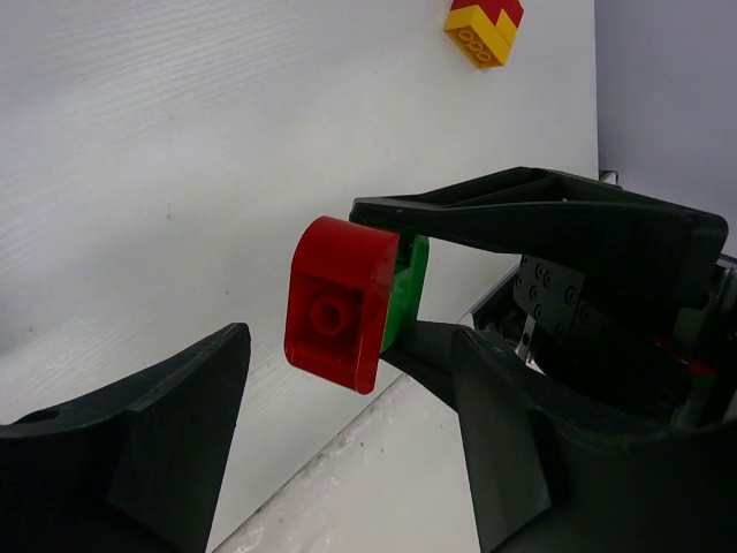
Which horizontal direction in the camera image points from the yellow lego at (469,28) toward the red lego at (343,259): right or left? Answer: Left
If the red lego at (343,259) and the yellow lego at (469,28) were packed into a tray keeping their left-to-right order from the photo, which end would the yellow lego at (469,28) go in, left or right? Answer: Right
